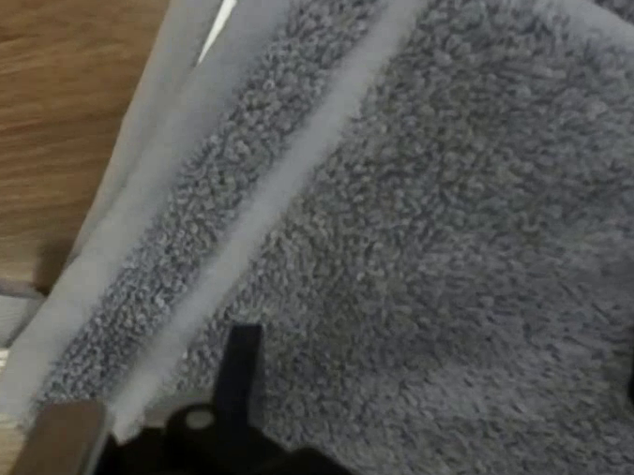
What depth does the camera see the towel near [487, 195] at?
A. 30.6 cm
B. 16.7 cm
B. 16.7 cm
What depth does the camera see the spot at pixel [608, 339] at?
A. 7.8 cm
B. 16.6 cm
B. 16.6 cm
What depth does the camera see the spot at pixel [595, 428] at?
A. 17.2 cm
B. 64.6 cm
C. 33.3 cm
A. 17.2 cm
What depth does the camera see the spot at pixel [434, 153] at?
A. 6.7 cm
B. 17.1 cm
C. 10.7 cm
B. 17.1 cm
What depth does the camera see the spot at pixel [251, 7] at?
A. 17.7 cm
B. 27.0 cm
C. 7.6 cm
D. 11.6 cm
A. 17.7 cm
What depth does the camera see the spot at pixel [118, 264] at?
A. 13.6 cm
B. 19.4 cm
B. 19.4 cm
